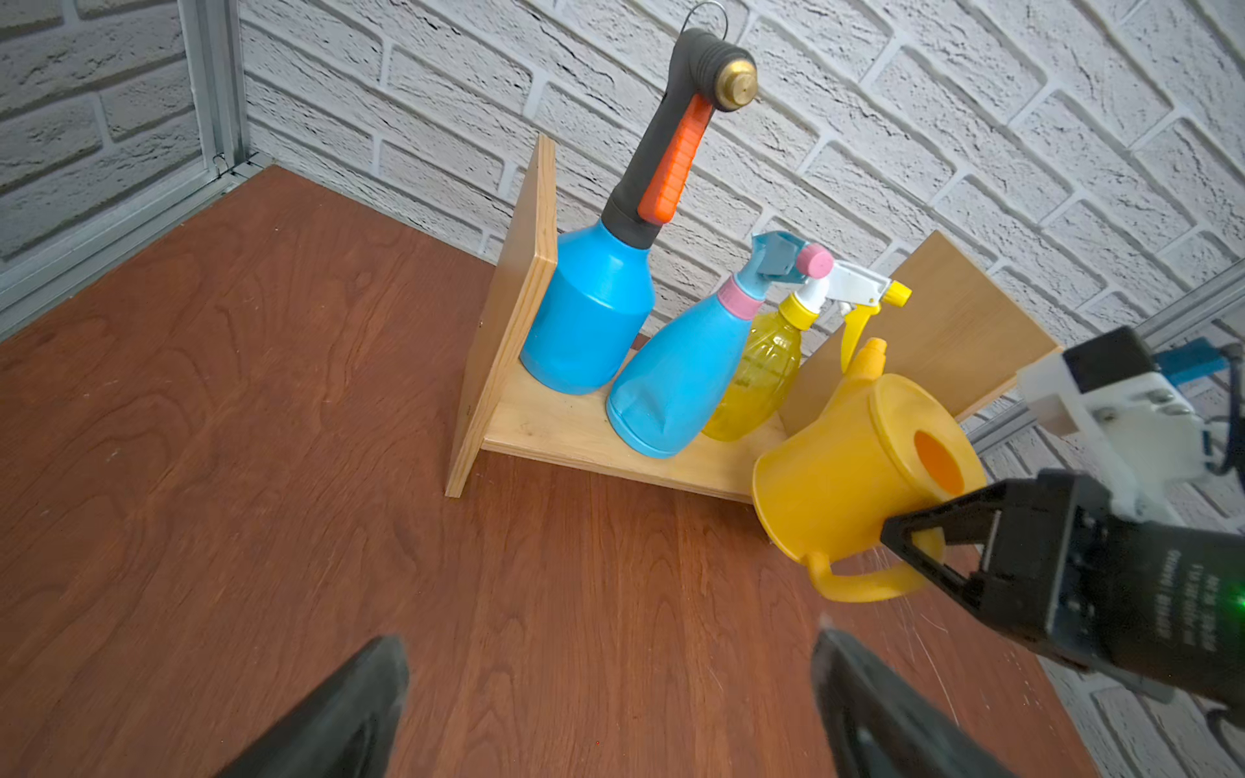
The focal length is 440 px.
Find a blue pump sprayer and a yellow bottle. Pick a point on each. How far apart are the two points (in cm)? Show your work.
Blue pump sprayer: at (672, 384), depth ≈ 33.3 cm
Yellow bottle: at (767, 371), depth ≈ 37.9 cm
Difference in the image plane ≈ 9.0 cm
Depth difference = 37.9 − 33.3 = 4.6 cm
Total distance = √(difference in the image plane² + depth difference²) = √(9.0² + 4.6²) = 10.1 cm
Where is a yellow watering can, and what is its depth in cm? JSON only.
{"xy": [884, 458], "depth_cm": 26.6}
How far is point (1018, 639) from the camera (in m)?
0.179
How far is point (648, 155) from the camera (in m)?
0.272
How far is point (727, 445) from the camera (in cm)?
43.3
